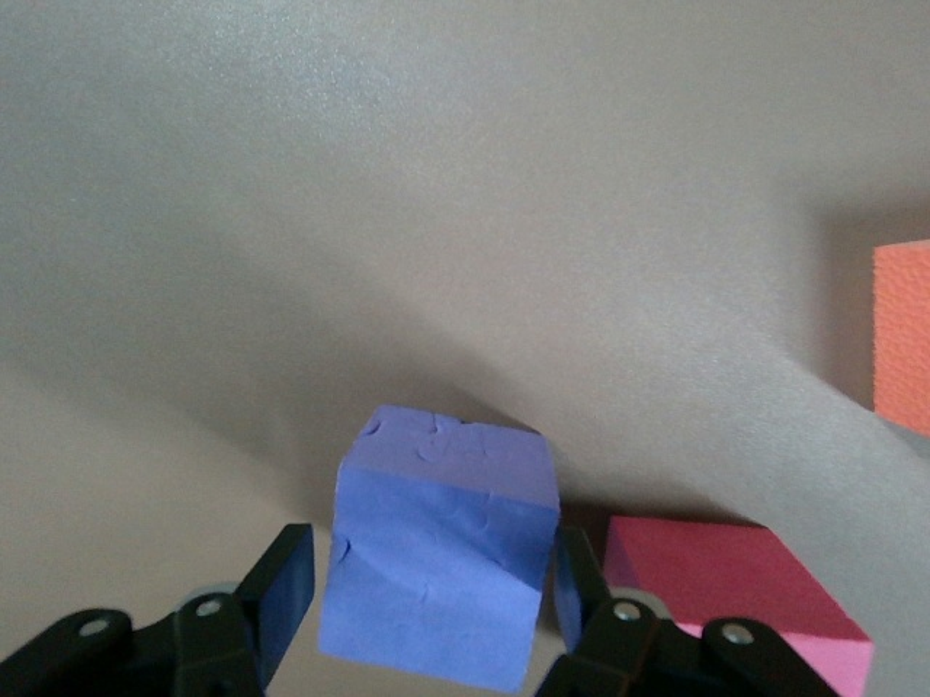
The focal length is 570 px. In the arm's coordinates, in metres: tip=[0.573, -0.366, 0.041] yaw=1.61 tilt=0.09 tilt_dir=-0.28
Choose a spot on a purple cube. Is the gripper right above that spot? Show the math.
Purple cube: pixel (436, 543)
Going straight down, the gripper lands at: (434, 567)
Gap right in the picture ≈ 0.002 m
Gap up in the picture ≈ 0.013 m
Picture right, in the arm's axes = (cos(yaw), sin(yaw)) = (cos(1.61), sin(1.61)) = (-0.039, 0.999)
Picture up, in the arm's axes = (-sin(yaw), cos(yaw)) = (-0.999, -0.039)
Move = gap right * picture right + gap up * picture up = 0.002 * (-0.039, 0.999) + 0.013 * (-0.999, -0.039) = (-0.013, 0.001) m
Goal = tip + move = (0.573, -0.366) + (-0.013, 0.001) = (0.560, -0.365) m
Distance to move = sqrt((-0.013)^2 + 0.001^2) = 0.013 m
Lined up (within 0.02 m)? 0.013 < 0.02, so yes
